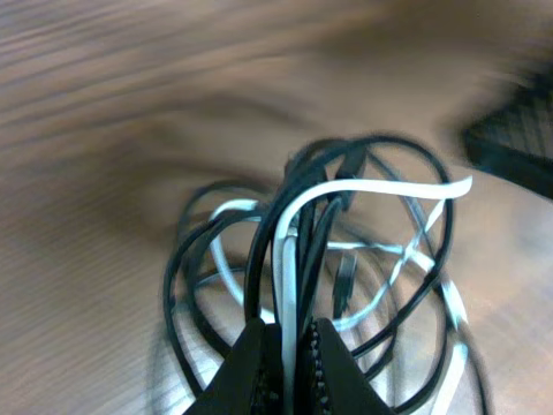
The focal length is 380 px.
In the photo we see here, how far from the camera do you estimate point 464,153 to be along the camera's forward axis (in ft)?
0.432

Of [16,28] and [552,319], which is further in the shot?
[552,319]

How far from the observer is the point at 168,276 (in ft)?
0.763

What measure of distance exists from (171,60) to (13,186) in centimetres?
12.7

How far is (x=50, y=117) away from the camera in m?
0.238

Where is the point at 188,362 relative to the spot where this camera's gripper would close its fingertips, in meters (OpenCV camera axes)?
(-0.055, 0.058, 0.129)

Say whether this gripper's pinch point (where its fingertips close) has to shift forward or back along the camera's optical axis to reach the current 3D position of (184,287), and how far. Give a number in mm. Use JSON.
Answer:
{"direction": "forward", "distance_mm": 138}

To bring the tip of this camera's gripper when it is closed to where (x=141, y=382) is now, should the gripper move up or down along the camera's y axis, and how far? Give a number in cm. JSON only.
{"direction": "down", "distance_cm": 6.7}

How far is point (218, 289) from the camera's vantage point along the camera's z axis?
236mm

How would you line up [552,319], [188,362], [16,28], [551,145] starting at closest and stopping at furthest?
[551,145], [188,362], [16,28], [552,319]

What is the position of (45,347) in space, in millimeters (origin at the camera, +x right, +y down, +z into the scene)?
(-129, 78, 212)

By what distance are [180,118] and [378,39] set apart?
0.171 metres

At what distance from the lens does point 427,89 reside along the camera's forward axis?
0.978ft

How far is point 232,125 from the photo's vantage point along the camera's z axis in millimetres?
260

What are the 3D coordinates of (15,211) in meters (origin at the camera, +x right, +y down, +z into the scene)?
(-0.153, 0.002, 0.224)

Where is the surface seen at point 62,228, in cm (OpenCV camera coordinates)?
(-12.7, 1.3, 22.6)

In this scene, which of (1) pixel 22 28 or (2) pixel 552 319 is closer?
(1) pixel 22 28

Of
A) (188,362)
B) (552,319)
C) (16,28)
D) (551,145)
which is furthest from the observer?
(552,319)

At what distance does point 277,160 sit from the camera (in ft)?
0.857

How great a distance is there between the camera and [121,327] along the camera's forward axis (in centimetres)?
22.2

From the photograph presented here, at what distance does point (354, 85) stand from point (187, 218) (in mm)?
160

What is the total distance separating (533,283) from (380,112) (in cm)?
17.8

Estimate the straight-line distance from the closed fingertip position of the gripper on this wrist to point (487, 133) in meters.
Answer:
0.092

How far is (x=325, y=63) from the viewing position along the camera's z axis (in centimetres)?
28.4

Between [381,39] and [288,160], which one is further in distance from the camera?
[381,39]

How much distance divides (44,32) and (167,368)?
22.7cm

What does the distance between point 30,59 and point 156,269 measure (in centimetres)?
15.7
